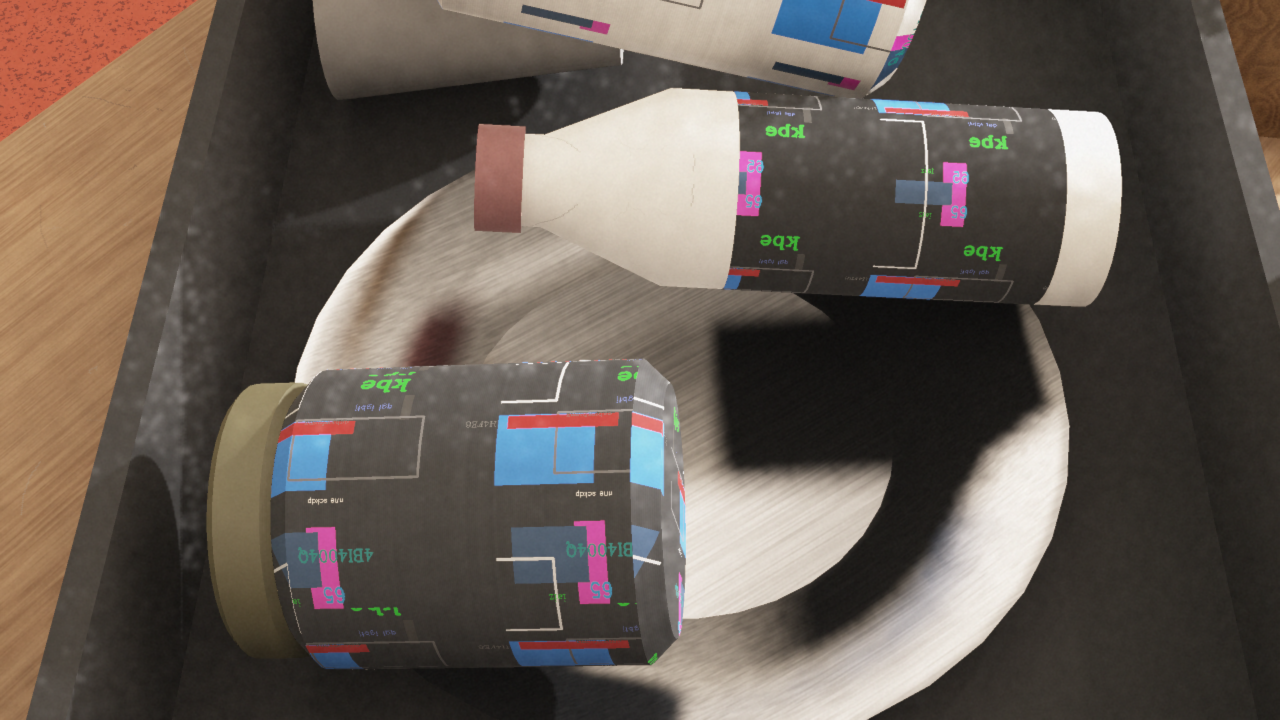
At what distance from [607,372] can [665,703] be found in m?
0.092

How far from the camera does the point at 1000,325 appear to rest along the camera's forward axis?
0.501m

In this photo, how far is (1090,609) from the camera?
0.461 meters

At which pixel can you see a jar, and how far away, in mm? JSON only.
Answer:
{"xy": [452, 516], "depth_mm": 375}

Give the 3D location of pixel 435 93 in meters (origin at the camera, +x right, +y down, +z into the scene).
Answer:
(-0.071, -0.092, 0.588)

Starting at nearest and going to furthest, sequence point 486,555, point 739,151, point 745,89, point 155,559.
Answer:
point 486,555
point 155,559
point 739,151
point 745,89

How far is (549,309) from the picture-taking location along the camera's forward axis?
1.714 feet

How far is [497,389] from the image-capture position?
391mm

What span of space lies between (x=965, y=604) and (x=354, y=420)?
0.551ft

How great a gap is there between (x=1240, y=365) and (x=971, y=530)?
85 mm

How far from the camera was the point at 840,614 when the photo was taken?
45.0cm

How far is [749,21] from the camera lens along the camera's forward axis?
0.467 metres

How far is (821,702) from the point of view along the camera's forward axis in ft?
1.396

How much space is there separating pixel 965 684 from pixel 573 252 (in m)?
0.181

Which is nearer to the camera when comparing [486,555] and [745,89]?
[486,555]

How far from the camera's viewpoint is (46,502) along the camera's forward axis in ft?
1.603

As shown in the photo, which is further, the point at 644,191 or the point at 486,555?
the point at 644,191

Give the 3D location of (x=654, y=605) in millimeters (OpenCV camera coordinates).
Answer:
(3, 55, 379)
